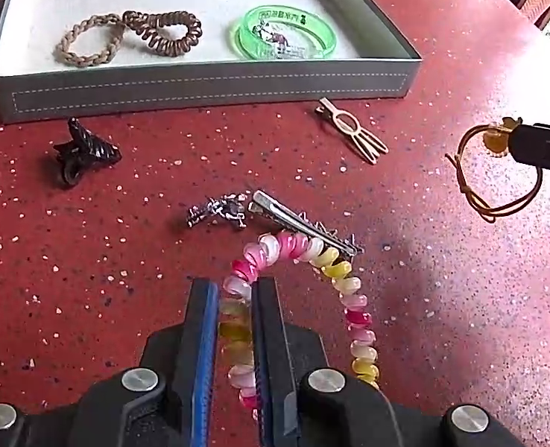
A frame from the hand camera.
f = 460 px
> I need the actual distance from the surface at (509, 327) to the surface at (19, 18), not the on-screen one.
~399 mm.
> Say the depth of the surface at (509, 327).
~235 mm.
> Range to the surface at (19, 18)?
~288 mm.
